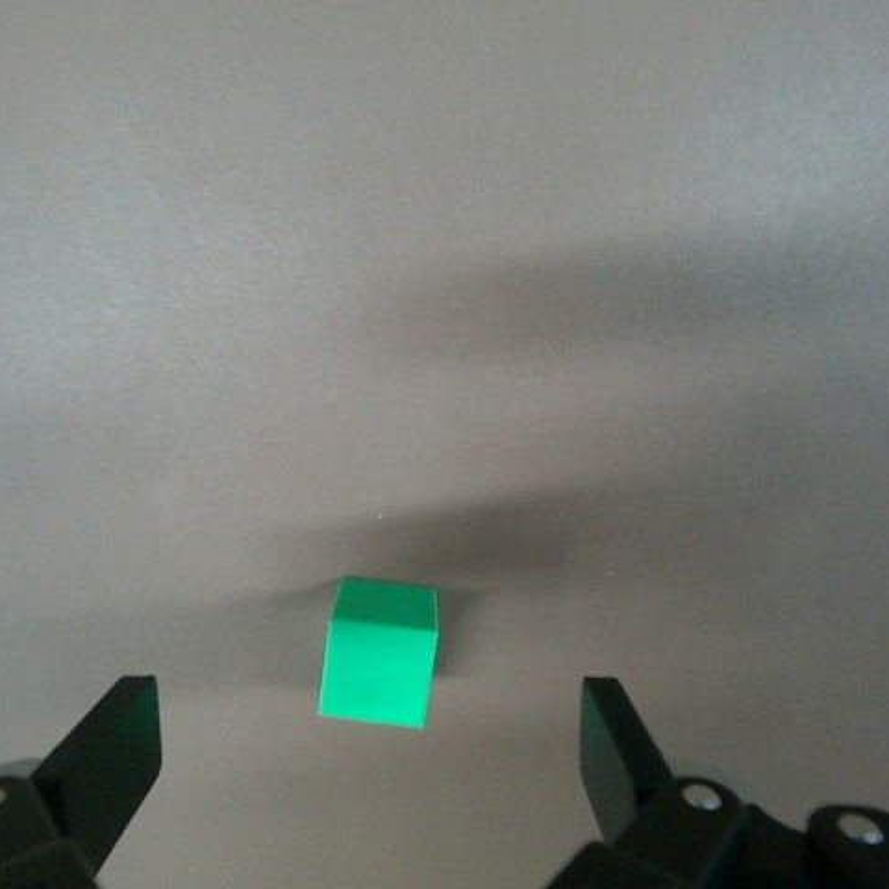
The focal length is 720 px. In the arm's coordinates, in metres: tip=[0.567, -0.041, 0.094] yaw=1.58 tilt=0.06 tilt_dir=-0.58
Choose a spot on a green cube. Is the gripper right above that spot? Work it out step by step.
Green cube: pixel (384, 625)
Going straight down, the gripper lands at: (389, 631)
Gap right in the picture ≈ -0.001 m
Gap up in the picture ≈ 0.002 m
Picture right, in the arm's axes = (cos(yaw), sin(yaw)) = (cos(1.58), sin(1.58)) = (-0.009, 1.000)
Picture up, in the arm's axes = (-sin(yaw), cos(yaw)) = (-1.000, -0.009)
Move = gap right * picture right + gap up * picture up = -0.001 * (-0.009, 1.000) + 0.002 * (-1.000, -0.009) = (-0.002, -0.001) m
New position = tip + move = (0.567, -0.041) + (-0.002, -0.001) = (0.565, -0.042) m
Length of the move = sqrt((-0.002)^2 + (-0.001)^2) = 0.002 m
Lined up (within 0.02 m)? 0.002 < 0.02, so yes
